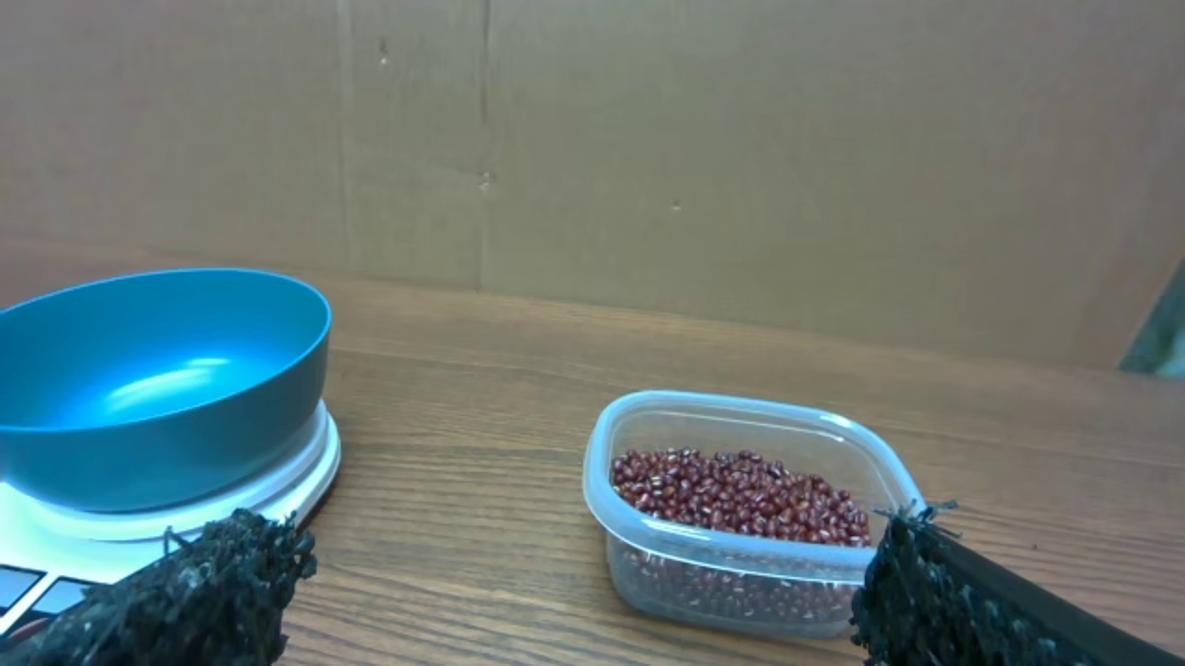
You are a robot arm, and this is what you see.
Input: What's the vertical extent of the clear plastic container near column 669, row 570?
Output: It stands 71 mm high.
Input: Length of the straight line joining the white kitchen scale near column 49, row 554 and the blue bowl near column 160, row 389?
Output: Somewhere around 110 mm.
